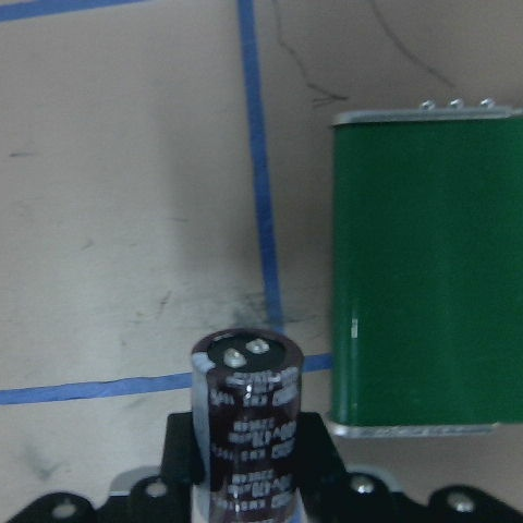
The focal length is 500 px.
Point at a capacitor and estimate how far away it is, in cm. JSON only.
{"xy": [245, 391], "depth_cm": 13.6}
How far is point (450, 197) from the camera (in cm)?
25.1
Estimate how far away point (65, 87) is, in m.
0.316
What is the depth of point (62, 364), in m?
0.332
